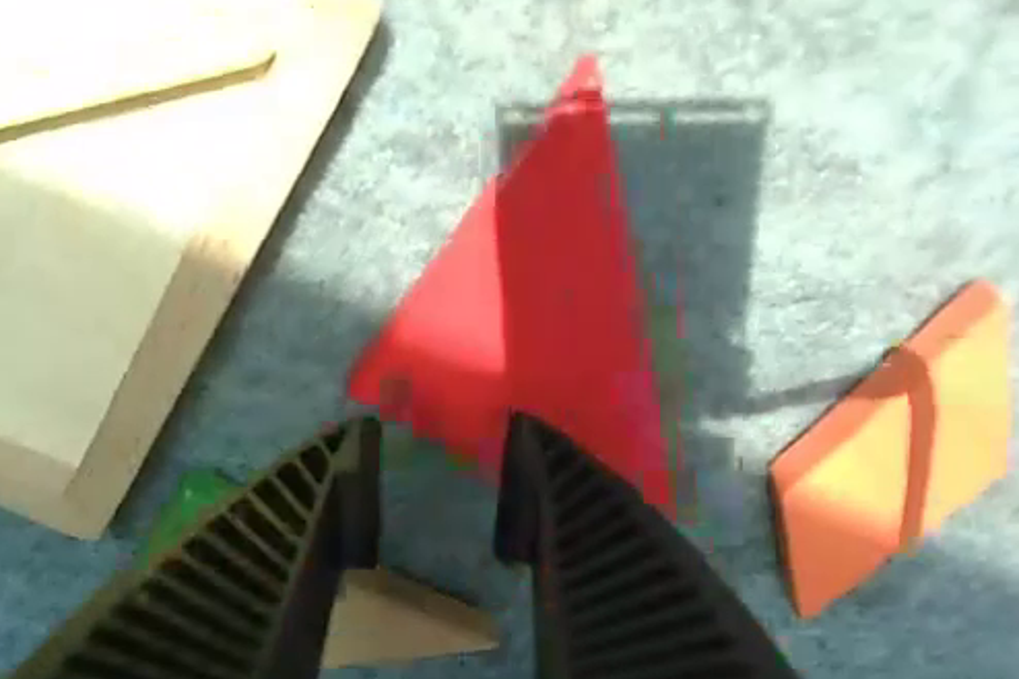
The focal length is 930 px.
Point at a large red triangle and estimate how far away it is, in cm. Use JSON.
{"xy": [524, 314], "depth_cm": 14.4}
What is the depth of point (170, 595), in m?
0.091
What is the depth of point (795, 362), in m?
0.152
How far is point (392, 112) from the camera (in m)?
0.133
